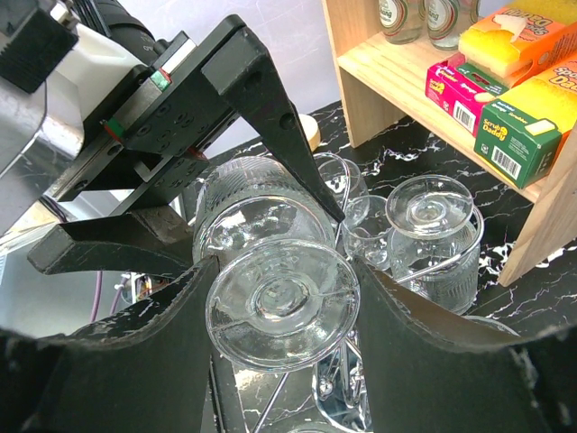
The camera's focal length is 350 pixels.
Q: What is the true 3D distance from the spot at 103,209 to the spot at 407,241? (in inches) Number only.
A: 16.2
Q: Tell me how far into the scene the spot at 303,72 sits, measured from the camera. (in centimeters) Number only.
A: 80.7
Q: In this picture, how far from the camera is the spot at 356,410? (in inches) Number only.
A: 18.7
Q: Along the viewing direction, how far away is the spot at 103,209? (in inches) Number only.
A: 18.9
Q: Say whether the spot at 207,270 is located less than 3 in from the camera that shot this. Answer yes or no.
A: no
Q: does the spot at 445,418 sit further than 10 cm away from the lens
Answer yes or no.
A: no
